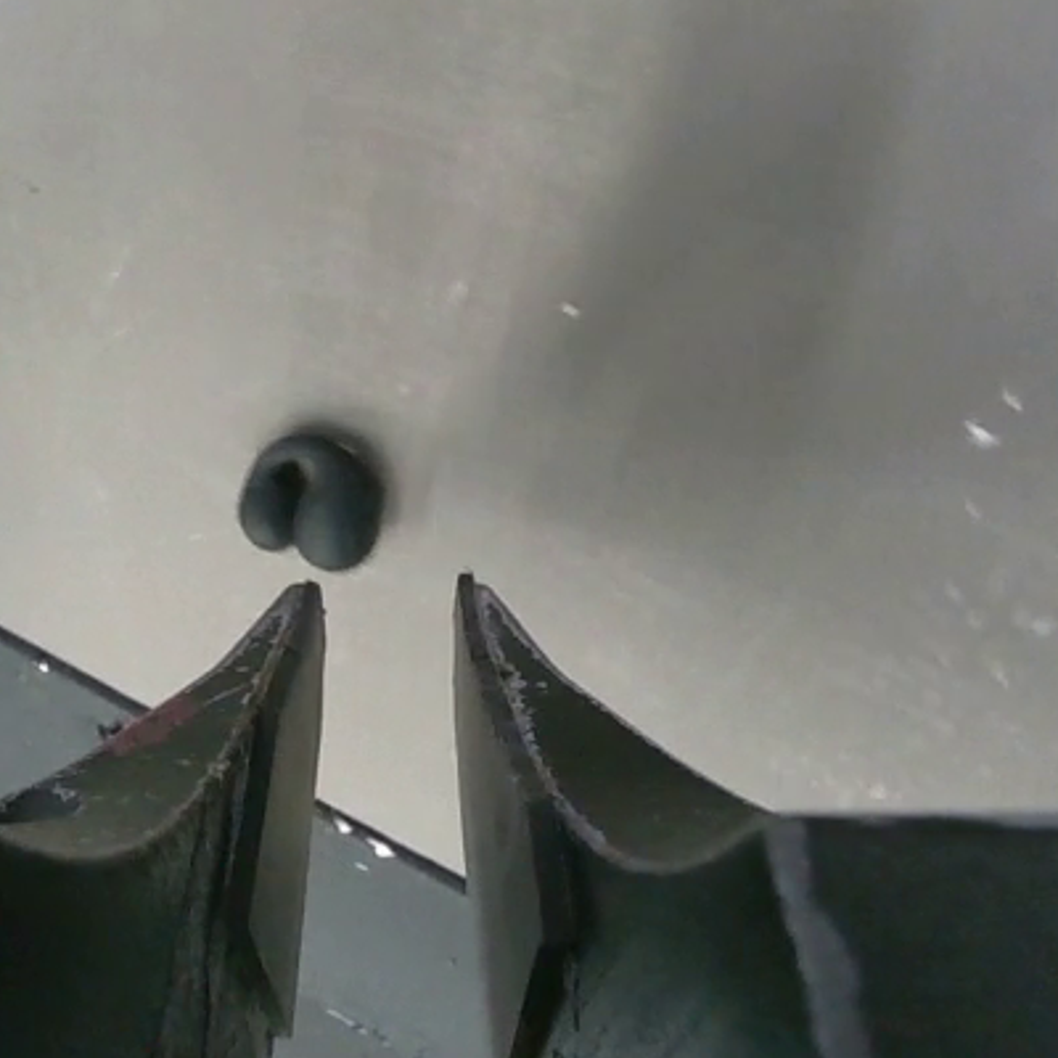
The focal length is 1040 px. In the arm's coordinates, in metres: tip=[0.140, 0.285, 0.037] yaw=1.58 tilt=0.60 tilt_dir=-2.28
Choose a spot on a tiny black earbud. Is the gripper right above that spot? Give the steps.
Tiny black earbud: pixel (313, 498)
Spot straight below the gripper: (470, 518)
Gap right in the picture ≈ -0.026 m
Gap up in the picture ≈ 0.000 m
Picture right, in the arm's axes = (cos(yaw), sin(yaw)) = (cos(1.58), sin(1.58)) = (-0.009, 1.000)
Picture up, in the arm's axes = (-sin(yaw), cos(yaw)) = (-1.000, -0.009)
Move = gap right × picture right + gap up × picture up = -0.026 × (-0.009, 1.000) + 0.000 × (-1.000, -0.009) = (0.000, -0.026) m
Target = tip + move = (0.140, 0.285) + (0.000, -0.026) = (0.140, 0.259) m
Length of the move = √(0.000² + (-0.026)²) = 0.026 m
Lined up (within 0.02 m)? 0.026 ≥ 0.02, so no
